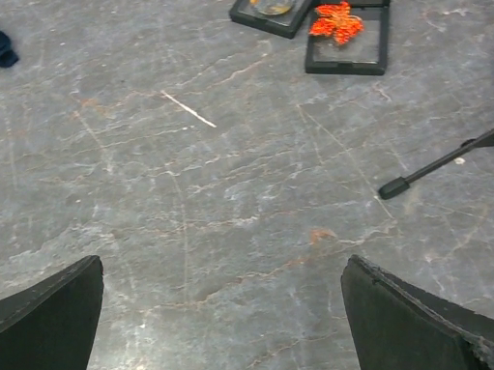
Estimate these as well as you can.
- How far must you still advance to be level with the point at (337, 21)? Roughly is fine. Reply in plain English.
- It's 0.29m.
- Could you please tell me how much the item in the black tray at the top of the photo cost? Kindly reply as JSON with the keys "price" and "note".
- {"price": null, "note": "The photo can't show what the item cost, so I can't tell."}
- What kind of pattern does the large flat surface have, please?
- It has a marble-like pattern of pale veins and speckles.
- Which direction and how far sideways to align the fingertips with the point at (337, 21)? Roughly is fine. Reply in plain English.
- My estimate is 0.10m right.
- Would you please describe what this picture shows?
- A grey marbled surface is seen from above, with small dark trays holding an orange item and a yellowish item at the top, a thin black rod with a thicker tip at the right, a dark blue object at the upper left edge, and two dark gripper fingers at the bottom.
